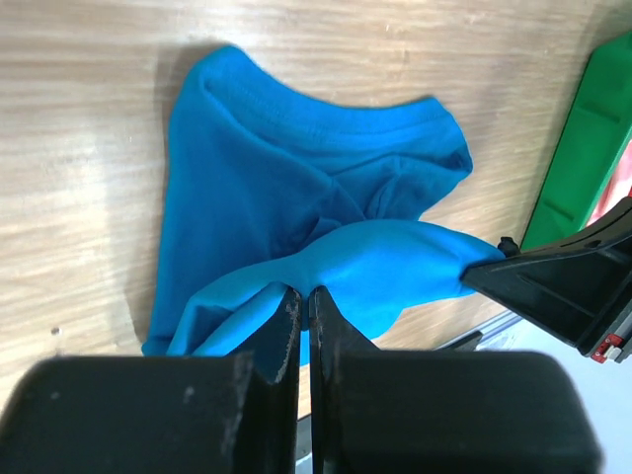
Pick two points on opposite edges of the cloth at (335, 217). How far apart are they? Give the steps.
Actual span ≈ 17.8 cm
Opposite edges: (167, 198), (451, 231)
Span in pixels = √((451 - 167)² + (231 - 198)²) = 286 px
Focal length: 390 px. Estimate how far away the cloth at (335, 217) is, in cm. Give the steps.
Depth = focal length · actual span / span in pixels = 390 · 17.8 / 286 = 24.3 cm
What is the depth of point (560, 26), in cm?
29.7
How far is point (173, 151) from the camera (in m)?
0.19
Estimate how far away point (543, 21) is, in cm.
28.3
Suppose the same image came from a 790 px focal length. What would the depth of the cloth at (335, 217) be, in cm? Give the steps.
Depth = focal length · actual span / span in pixels = 790 · 17.8 / 286 = 49.2 cm
